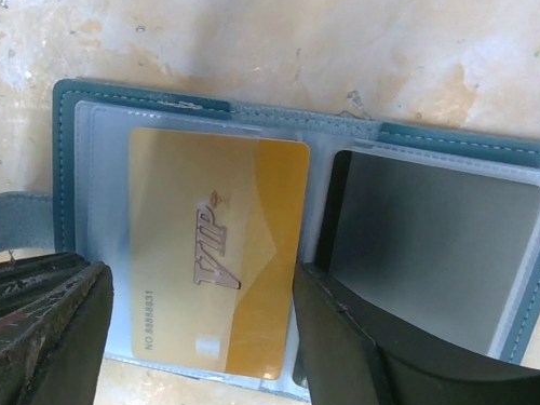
Q: Turn this picture through a half turn: is the card holder near (441, 208) then on the left or right of it?
A) right B) left
A: B) left
Q: Measuring sideways from the card holder near (441, 208), which edge of the frame, right or left, could a ruler reach only in the longest distance?
A) right B) left
A: B) left
